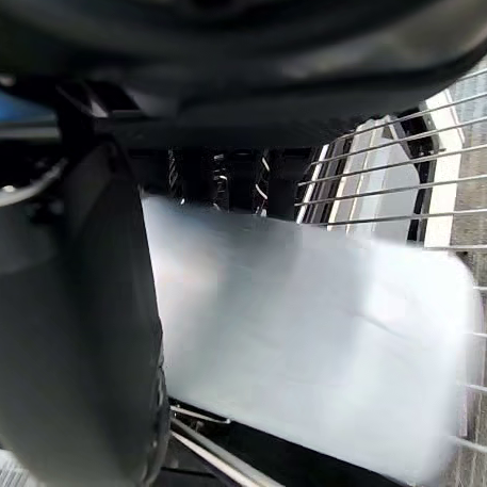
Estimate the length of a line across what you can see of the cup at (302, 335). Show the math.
Physical span: about 6.4 cm
Edge pixels: (283, 438), (323, 229)
Span in pixels = sqrt((323 - 283)^2 + (438 - 229)^2) = 213 px
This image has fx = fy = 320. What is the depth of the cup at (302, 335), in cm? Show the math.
Distance from the camera = focal length * physical span / span in pixels = 320 * 6.4 / 213 = 9.6 cm
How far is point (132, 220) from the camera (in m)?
0.068
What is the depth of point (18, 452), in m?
0.063
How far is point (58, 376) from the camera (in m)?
0.058
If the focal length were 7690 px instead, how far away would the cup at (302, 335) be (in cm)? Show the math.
Distance from the camera = focal length * physical span / span in pixels = 7690 * 6.4 / 213 = 231.1 cm
